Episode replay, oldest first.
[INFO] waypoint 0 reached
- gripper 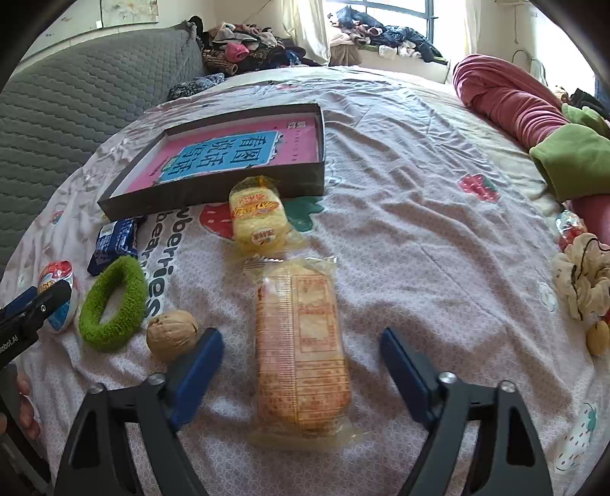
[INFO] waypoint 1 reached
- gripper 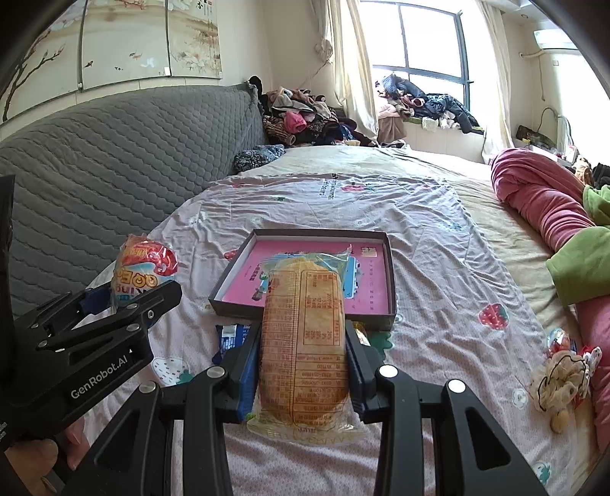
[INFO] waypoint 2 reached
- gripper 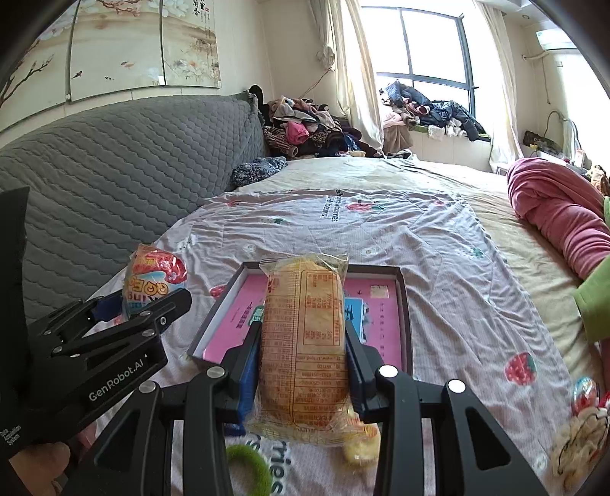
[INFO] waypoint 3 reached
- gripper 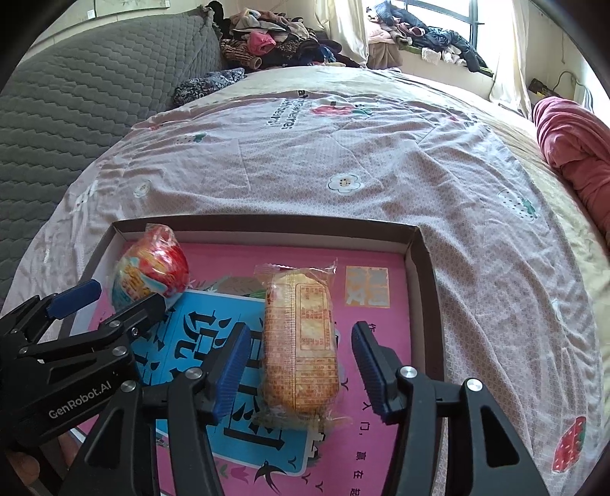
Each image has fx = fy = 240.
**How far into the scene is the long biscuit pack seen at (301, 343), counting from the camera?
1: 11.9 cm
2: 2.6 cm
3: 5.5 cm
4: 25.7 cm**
1

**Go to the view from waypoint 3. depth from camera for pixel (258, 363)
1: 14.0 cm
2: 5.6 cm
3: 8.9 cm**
1

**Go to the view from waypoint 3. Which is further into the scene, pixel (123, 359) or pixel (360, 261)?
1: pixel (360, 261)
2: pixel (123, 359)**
1

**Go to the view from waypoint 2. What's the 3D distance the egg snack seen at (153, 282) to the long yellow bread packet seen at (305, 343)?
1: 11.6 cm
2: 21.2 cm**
1

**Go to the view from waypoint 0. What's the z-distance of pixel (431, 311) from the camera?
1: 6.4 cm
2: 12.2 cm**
2

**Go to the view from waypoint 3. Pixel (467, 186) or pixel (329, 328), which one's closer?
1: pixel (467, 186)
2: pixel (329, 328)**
2

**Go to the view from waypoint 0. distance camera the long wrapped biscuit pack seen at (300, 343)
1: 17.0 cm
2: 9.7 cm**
2

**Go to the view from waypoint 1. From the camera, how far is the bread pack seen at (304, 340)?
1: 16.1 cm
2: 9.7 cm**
2

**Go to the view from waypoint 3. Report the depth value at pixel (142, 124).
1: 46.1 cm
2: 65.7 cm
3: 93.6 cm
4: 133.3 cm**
1

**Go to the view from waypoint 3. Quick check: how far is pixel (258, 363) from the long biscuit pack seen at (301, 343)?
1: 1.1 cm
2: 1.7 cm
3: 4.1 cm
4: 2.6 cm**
3

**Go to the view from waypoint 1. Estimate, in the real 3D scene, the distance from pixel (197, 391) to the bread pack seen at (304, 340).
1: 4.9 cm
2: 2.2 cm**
1

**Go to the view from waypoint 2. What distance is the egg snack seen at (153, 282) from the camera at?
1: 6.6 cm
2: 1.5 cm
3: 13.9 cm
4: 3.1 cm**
3

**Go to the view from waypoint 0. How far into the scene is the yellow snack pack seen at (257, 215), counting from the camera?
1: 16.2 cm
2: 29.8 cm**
1

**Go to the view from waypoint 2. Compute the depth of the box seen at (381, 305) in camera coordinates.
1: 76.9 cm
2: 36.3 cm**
2

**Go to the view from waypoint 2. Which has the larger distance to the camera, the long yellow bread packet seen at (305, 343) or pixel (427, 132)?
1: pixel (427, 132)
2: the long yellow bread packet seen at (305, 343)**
1

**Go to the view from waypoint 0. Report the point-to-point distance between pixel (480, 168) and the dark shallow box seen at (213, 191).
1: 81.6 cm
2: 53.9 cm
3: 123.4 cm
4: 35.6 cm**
4

